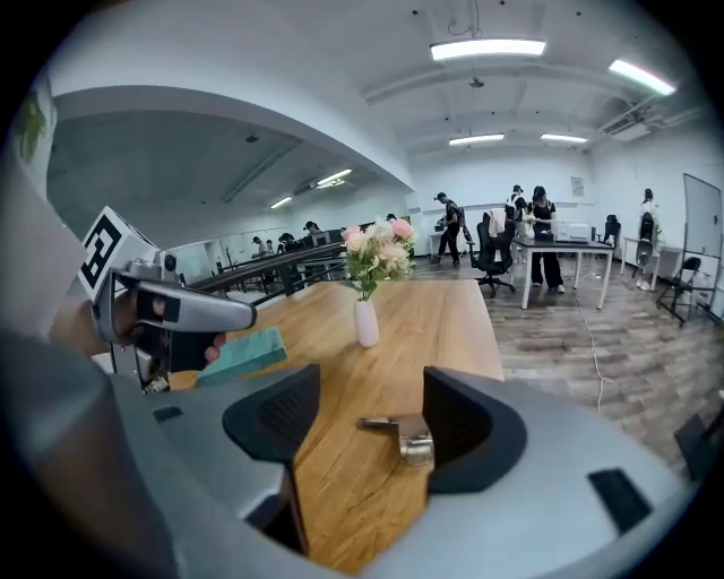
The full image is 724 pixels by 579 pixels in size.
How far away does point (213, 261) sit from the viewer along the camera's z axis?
469.6cm

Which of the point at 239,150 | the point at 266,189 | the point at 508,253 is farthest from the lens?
the point at 266,189

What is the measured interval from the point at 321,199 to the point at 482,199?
5307mm

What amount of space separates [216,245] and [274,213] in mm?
2449

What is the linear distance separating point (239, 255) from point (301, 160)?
12.888ft

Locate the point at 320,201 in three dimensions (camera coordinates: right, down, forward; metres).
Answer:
(-1.688, -3.044, 5.785)

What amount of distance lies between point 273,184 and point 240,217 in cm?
175.4

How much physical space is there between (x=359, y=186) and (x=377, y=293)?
5613 mm

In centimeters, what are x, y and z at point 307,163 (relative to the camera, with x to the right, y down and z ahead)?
(-167.8, -342.1, 405.6)

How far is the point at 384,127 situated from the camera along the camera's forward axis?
2816 millimetres

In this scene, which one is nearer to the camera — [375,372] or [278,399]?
[278,399]

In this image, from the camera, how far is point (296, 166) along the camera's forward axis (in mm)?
4126

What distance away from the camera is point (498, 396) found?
0.149ft

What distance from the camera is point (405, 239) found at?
12.80 inches

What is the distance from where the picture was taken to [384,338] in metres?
0.45

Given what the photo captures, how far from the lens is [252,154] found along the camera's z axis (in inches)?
117.78

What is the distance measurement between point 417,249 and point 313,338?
5.36 meters

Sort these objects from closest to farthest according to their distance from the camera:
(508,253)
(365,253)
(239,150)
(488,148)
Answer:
(365,253), (508,253), (239,150), (488,148)

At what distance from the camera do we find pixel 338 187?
5.47m

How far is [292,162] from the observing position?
3834 millimetres

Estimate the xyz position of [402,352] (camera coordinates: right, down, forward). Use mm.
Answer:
(85, 163, 383)

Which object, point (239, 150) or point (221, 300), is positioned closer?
point (221, 300)

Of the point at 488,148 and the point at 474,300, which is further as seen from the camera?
the point at 488,148
